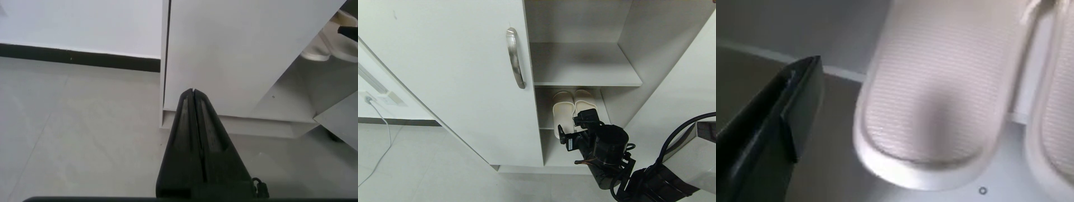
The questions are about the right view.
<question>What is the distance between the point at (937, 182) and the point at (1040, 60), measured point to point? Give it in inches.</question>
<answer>Roughly 3.2in.</answer>
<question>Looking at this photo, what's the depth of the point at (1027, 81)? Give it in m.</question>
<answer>The point at (1027, 81) sits about 0.194m away.</answer>
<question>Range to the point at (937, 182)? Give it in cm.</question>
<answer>Close to 16.9cm.</answer>
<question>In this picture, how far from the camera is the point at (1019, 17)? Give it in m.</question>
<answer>The point at (1019, 17) sits about 0.199m away.</answer>
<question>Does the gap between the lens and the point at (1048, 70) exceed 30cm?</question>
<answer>no</answer>
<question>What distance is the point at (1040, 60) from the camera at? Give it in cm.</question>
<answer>Around 19.6cm.</answer>
